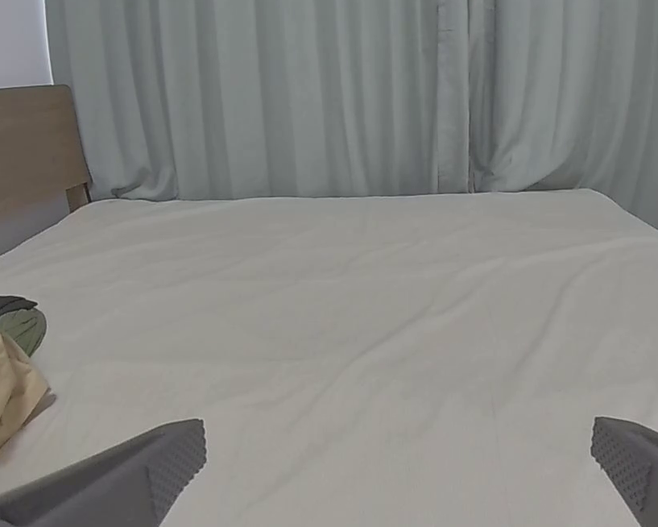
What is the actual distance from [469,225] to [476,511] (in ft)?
2.759

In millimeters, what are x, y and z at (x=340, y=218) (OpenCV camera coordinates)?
(32, -130, 1231)

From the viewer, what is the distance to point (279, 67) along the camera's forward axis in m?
1.338

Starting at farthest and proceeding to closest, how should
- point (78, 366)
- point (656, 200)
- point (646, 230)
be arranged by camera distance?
point (656, 200), point (646, 230), point (78, 366)

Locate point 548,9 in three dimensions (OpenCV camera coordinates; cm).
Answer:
(69.1, -81.7, 107.6)

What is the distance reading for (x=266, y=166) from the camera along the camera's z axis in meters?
1.517

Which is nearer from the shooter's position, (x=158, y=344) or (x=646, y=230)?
(x=158, y=344)

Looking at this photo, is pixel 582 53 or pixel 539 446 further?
pixel 582 53

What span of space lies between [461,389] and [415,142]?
1.073 meters

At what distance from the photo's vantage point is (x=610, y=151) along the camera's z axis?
123.1cm

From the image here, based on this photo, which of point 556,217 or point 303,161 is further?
point 303,161

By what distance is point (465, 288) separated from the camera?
0.762 metres

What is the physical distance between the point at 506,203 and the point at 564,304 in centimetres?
63.9

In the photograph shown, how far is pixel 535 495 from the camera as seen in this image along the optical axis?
0.354m

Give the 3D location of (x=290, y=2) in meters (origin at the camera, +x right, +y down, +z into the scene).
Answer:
(-0.151, -0.847, 1.227)

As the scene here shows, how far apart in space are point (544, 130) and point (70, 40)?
5.739 ft

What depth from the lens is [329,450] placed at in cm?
45.3

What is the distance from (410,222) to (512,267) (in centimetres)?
39.0

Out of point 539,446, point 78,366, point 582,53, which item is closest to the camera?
point 539,446

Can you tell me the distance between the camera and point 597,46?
3.578 feet

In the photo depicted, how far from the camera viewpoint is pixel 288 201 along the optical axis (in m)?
1.435

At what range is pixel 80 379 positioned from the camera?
1.986 ft

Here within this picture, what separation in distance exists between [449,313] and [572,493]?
0.372 metres
